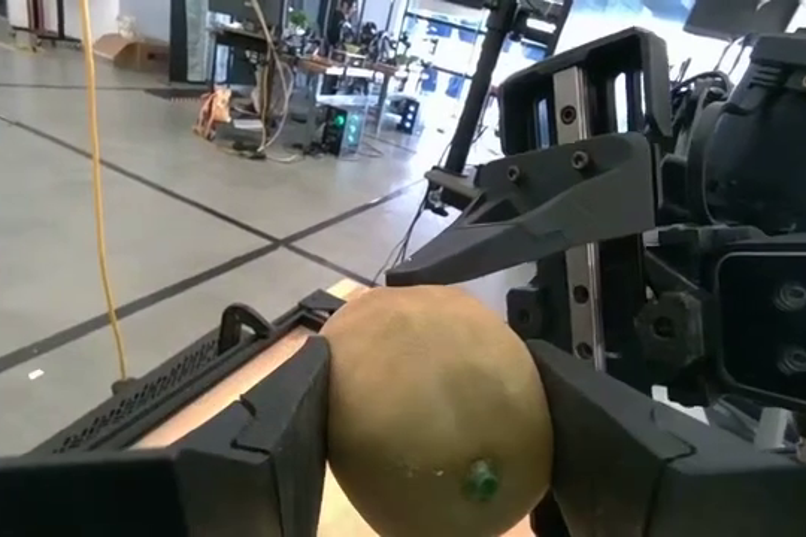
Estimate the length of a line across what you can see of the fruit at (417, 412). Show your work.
True size: about 4.1 cm
Opposite edges: (329, 418), (547, 405)
Size in the image = sqrt((547 - 329)^2 + (418 - 405)^2) = 218 px
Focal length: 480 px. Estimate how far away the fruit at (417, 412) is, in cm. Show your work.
Distance = focal length * true size / size in the image = 480 * 4.1 / 218 = 9.0 cm
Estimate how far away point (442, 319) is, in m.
0.094
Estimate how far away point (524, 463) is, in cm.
8.5
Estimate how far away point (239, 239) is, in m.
2.848
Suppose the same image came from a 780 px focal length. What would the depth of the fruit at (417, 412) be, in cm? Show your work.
Distance = focal length * true size / size in the image = 780 * 4.1 / 218 = 14.7 cm
